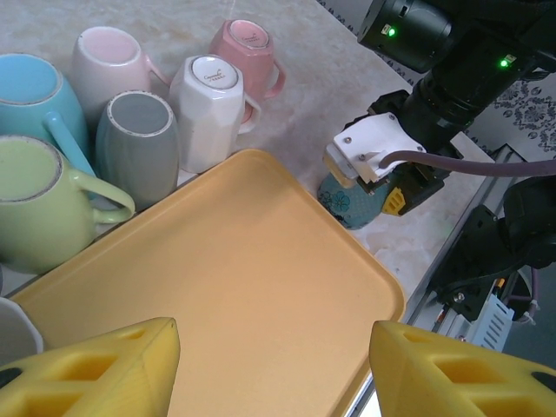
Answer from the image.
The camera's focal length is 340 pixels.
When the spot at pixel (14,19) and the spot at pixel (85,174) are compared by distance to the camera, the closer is the spot at pixel (85,174).
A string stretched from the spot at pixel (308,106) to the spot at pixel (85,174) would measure 35.3 cm.
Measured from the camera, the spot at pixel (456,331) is 41.0 cm away.
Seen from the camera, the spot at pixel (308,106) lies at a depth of 52.0 cm.
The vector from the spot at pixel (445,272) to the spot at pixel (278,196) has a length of 23.8 cm.
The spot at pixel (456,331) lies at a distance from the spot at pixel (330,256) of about 18.2 cm.
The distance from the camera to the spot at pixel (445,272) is 43.9 cm.
